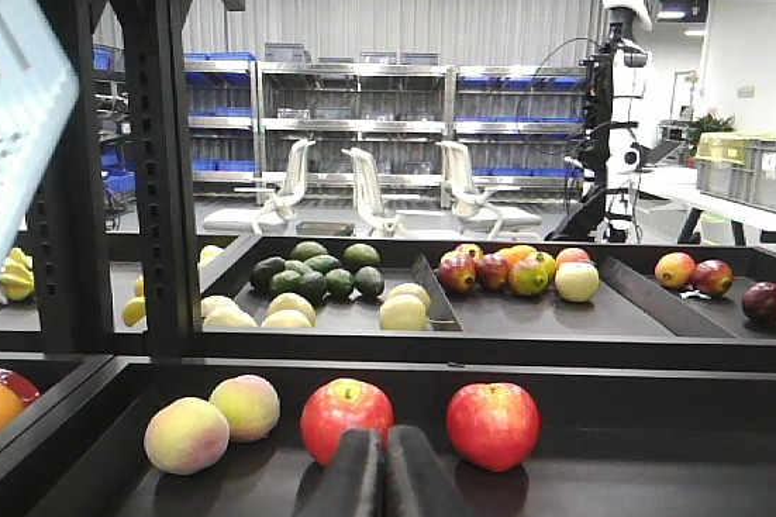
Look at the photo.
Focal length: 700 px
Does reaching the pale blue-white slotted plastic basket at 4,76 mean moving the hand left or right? left
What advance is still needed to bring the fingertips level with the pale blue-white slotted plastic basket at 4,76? around 30.8 cm
